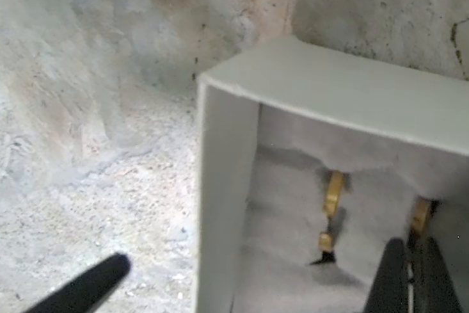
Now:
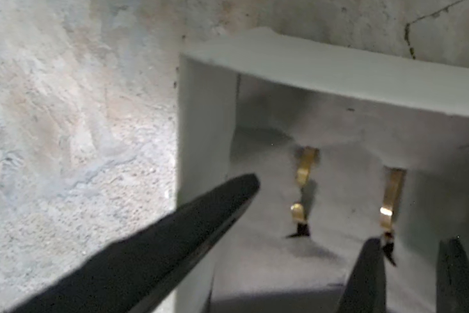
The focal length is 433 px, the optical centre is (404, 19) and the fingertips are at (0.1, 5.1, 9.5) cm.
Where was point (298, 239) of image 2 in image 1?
[323, 266]
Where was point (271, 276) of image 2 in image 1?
[294, 303]
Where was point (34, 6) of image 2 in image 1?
out of view
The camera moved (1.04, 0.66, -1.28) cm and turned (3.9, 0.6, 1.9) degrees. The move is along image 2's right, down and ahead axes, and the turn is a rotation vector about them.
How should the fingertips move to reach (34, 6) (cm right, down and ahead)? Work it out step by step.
Match in image 1: out of view, so can't triangulate
Estimated depth ~ 13.9 cm
Right of the camera = (x - centre x) * depth / focal length = (34 - 404) * 13.9 / 433 = -11.9 cm
Down from the camera = (y - centre y) * depth / focal length = (6 - 19) * 13.9 / 433 = -0.4 cm
Offset = (right, down, depth) - fingertips = (-11.9, -0.4, 13.9) - (0.1, 5.1, 9.5) = (-12.0, -5.5, 4.4) cm
Would the fingertips close on that exact spot? no
